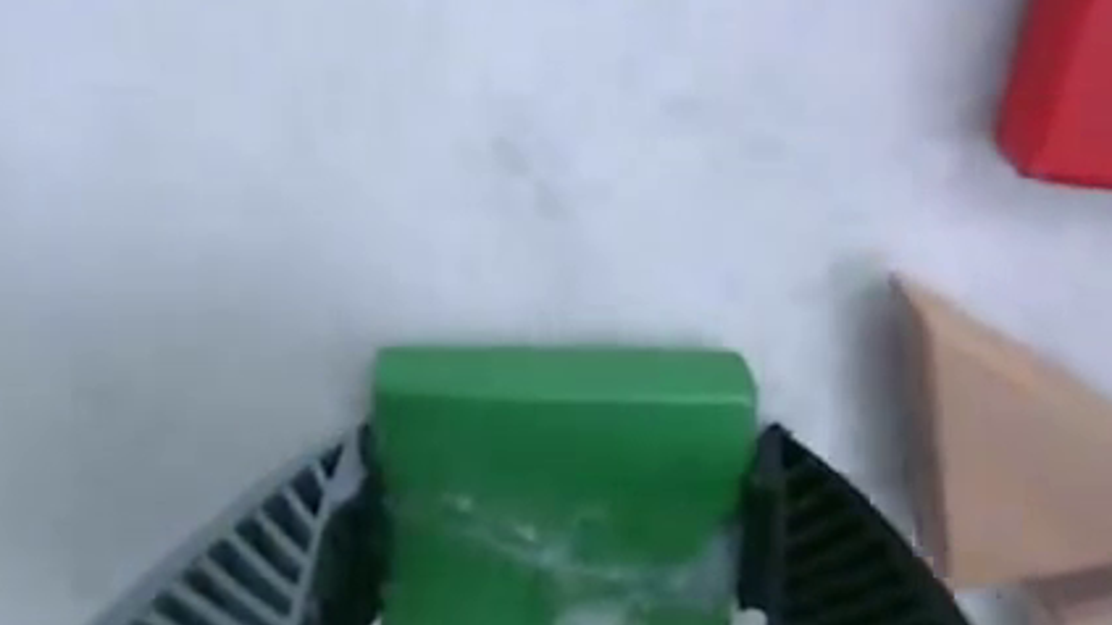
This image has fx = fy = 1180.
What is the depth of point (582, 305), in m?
0.11
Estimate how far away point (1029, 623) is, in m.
0.13
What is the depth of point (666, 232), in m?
0.11
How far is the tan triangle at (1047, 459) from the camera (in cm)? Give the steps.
True span: about 2.2 cm
Edge pixels: (971, 587), (1090, 389)
Apparent span = sqrt((1090 - 971)^2 + (587 - 389)^2) = 231 px
Distance = focal length * true span / apparent span = 1180 * 2.2 / 231 = 11.2 cm
